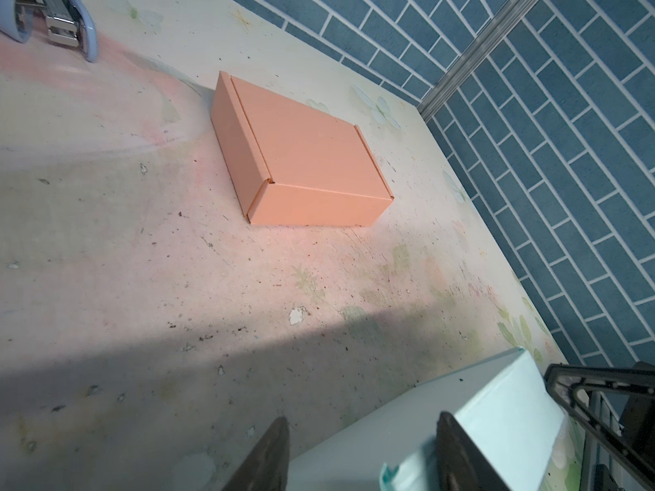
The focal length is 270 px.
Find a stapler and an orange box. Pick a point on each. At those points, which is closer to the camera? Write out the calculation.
Stapler: at (77, 17), depth ≈ 17.8 cm
Orange box: at (303, 169), depth ≈ 22.1 cm
Comparison: 17.8 < 22.1
Closer: stapler
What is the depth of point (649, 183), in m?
0.500
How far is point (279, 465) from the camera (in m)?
0.081
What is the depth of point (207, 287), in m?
0.176
